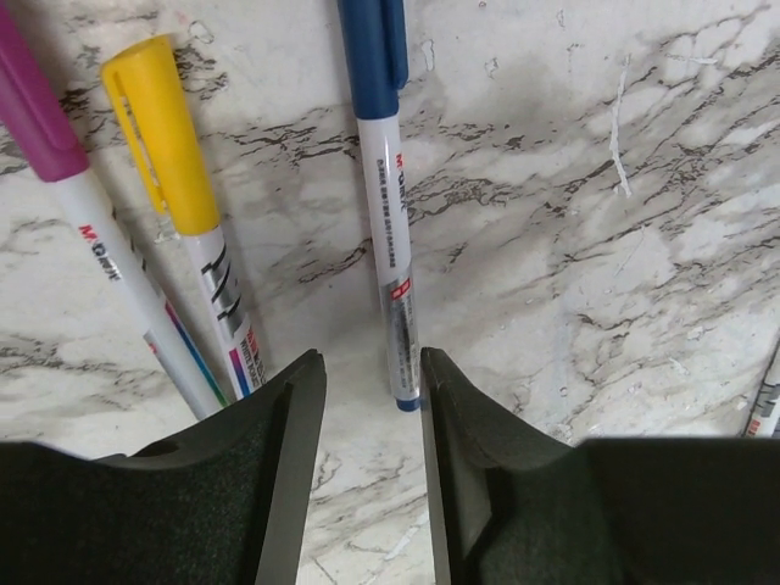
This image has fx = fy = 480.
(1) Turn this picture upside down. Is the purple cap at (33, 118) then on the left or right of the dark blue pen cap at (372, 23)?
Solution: Right.
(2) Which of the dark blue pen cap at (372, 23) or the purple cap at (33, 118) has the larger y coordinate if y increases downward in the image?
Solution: The purple cap.
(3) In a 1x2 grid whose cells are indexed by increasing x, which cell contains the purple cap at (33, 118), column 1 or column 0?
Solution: Column 0.
